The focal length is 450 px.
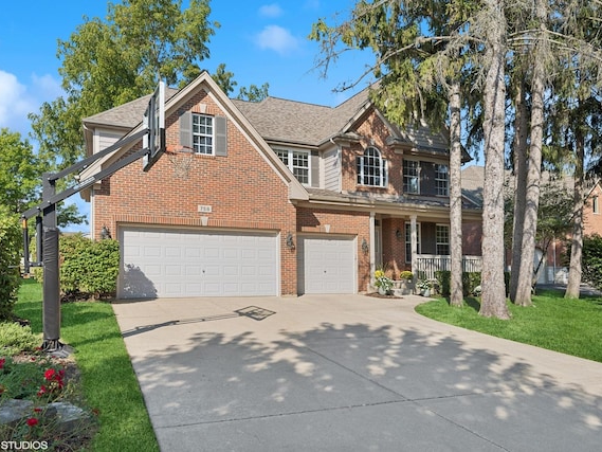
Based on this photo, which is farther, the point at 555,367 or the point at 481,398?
the point at 555,367

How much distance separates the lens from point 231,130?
1490cm

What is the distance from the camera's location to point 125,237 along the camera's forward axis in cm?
1335

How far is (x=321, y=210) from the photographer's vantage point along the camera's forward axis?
53.8 ft

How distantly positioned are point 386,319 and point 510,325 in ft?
9.04

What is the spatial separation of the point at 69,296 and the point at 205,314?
4464 millimetres

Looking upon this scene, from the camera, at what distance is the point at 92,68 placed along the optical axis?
2666 centimetres

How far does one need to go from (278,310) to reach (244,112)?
1021 centimetres

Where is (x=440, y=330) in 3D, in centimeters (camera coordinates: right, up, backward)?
(302, -226, -976)

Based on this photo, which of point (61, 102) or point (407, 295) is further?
point (61, 102)

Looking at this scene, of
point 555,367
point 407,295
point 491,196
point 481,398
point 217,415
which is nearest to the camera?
point 217,415

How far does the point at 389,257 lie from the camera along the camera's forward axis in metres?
19.1

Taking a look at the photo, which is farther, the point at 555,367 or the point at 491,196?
the point at 491,196

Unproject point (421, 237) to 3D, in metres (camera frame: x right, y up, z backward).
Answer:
(5.38, -0.52, -20.15)

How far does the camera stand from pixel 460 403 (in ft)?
16.7

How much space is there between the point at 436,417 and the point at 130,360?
4.17 meters

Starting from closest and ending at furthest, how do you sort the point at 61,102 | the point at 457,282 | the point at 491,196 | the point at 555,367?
the point at 555,367 → the point at 491,196 → the point at 457,282 → the point at 61,102

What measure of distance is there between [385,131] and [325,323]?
36.5 feet

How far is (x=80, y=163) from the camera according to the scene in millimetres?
6715

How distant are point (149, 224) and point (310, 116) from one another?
9.81 meters

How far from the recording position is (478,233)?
29.4 m

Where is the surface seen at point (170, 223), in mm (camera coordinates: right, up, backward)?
(-3965, 64, -13770)

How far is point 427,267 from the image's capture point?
58.1ft
